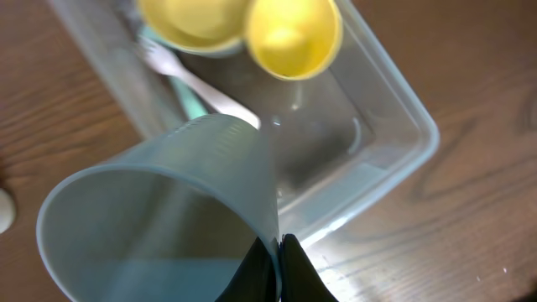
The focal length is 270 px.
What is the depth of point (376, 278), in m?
0.30
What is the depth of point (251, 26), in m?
0.22
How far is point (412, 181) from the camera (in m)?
0.30
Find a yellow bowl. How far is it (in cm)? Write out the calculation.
Position in the image: (294, 28)
Edge pixels: (246, 40), (341, 40)
Size in pixels = 341 − 246 = 95 px
Real size ≈ 7.5 cm
Depth = focal length × real size / size in pixels = 270 × 7.5 / 95 = 21.3 cm
